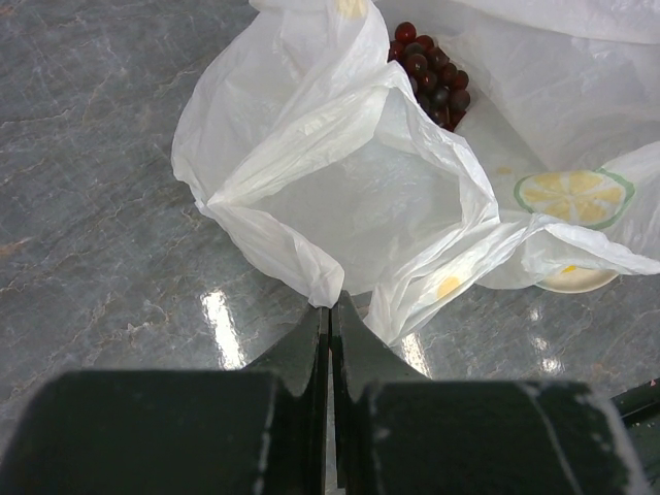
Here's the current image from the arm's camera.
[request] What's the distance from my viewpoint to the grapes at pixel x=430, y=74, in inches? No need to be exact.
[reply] 14 inches
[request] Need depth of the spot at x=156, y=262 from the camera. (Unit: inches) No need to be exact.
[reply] 14 inches
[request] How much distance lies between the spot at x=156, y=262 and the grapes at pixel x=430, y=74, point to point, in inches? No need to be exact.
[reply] 12 inches
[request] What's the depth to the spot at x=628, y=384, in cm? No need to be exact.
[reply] 44 centimetres
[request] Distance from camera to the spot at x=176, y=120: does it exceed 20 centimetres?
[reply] yes
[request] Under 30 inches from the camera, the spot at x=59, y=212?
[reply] yes
